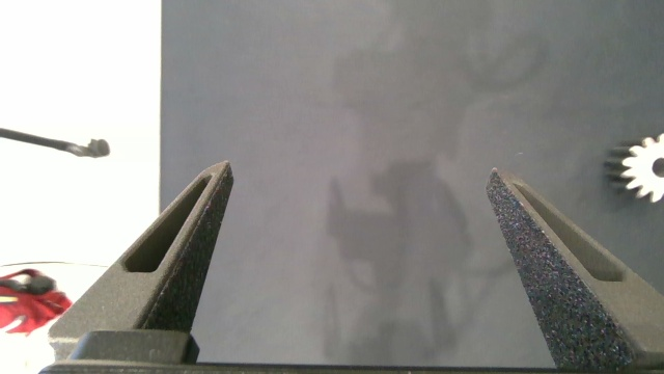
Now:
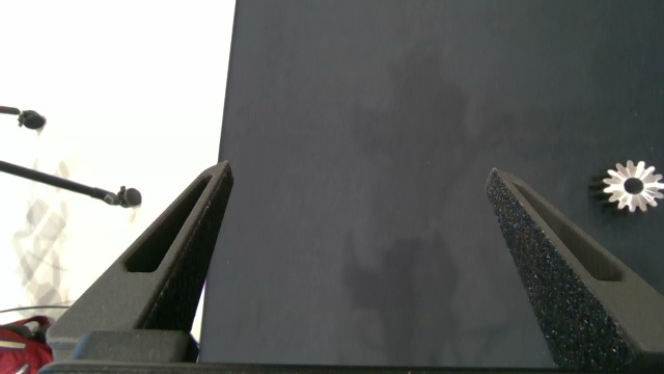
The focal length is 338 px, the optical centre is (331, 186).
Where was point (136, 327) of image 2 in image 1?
on the gripper
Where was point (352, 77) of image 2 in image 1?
[314, 16]
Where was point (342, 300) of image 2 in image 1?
[307, 290]
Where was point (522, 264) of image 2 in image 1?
on the gripper
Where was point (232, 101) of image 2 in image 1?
[167, 49]
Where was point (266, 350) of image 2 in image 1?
[226, 340]
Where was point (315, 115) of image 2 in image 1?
[270, 68]
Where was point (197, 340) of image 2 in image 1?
hidden
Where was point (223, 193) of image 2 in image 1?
on the gripper
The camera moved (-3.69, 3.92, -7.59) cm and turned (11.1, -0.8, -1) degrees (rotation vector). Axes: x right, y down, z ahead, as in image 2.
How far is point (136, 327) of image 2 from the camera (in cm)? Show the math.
In image 1: it moves with the camera, so can't triangulate
Depth ≈ 6.6 cm
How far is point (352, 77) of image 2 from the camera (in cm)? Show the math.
In image 1: (314, 16)
Lens distortion: small
Without the rotation = (314, 16) rotated by (-11.1, 0.8, 1) degrees = (322, 91)
Shift in x = 322 - 352 = -30 px
Pixels from centre = 322 - 331 = -9 px
Depth = (focal length * move right - pixels from centre * move ahead) / shift = (338 * (-3.69) - (-9) * (-7.59)) / (-30) = (-1247.22 - 68.31) / (-30) = -1315.53 / (-30) = 43.9 cm
